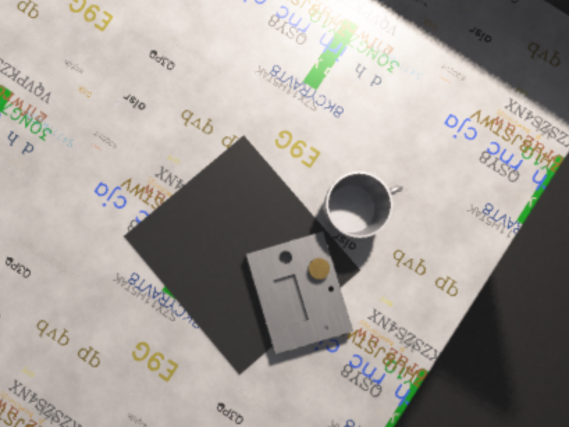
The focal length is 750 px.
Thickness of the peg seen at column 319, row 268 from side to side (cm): 3.0 cm
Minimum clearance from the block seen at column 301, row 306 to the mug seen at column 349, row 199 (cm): 1.3 cm
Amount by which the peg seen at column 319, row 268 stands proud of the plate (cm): 1.2 cm
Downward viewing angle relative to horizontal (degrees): 84 deg
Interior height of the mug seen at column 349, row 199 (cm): 7.6 cm
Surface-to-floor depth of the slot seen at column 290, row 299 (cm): 0.8 cm
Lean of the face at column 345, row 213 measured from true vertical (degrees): 90 deg
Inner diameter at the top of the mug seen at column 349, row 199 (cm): 8.7 cm
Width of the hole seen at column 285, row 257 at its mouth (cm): 2.0 cm
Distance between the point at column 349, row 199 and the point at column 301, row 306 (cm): 17.6 cm
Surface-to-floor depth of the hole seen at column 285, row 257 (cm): 2.4 cm
